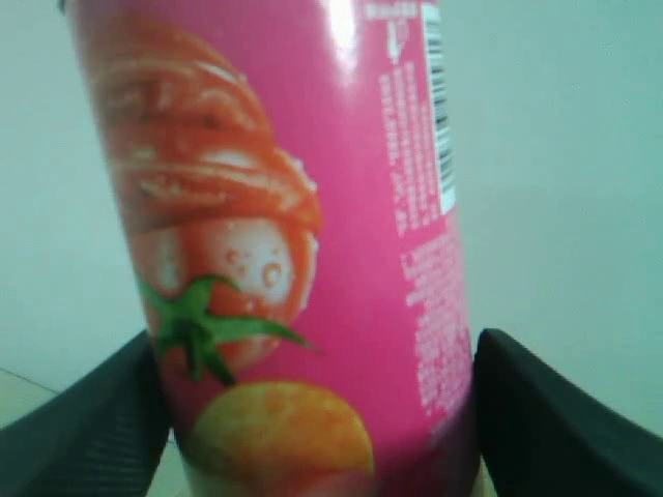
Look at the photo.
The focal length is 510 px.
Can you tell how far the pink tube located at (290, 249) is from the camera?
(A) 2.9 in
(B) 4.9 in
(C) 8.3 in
A
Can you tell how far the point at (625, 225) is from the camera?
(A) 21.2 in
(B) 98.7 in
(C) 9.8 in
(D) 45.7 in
C
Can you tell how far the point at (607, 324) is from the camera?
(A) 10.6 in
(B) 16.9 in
A
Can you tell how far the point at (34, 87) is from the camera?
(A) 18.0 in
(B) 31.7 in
A
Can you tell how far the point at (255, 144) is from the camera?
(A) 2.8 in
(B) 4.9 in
A
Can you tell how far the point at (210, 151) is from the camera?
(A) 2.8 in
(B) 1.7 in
A
